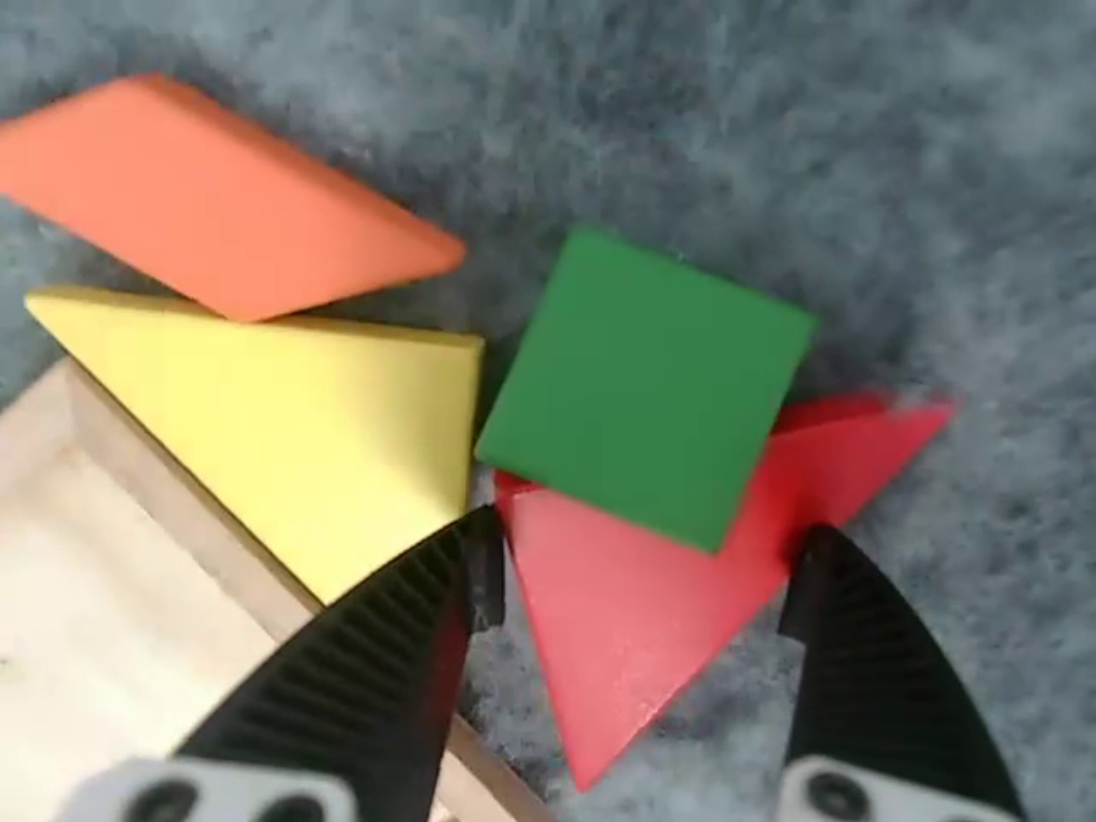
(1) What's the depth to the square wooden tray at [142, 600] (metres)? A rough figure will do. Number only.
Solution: 0.14
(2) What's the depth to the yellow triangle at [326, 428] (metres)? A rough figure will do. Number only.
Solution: 0.13
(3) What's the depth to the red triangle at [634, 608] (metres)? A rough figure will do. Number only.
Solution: 0.13
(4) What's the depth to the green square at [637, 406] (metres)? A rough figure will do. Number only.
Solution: 0.11
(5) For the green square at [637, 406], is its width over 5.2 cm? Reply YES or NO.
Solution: NO
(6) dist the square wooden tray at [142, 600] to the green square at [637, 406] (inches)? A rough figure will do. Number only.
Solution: 4
